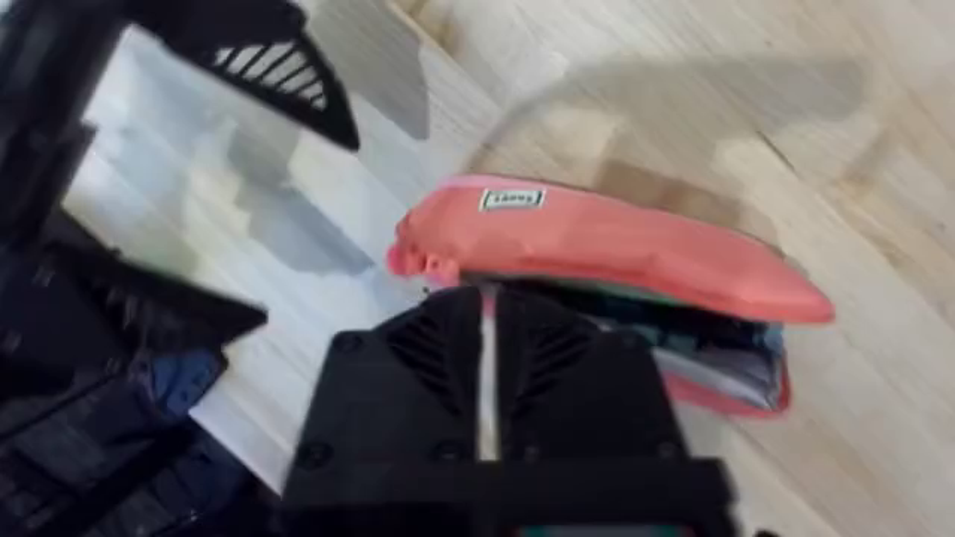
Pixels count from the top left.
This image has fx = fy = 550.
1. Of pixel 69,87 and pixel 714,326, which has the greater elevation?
pixel 69,87
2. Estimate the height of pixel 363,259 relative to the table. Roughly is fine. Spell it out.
zero centimetres
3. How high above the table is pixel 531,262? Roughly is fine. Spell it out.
nine centimetres
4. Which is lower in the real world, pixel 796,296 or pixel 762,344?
pixel 762,344
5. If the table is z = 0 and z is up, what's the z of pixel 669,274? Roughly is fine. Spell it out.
eight centimetres
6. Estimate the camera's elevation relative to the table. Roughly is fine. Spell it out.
thirty-four centimetres
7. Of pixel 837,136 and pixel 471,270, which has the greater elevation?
pixel 471,270
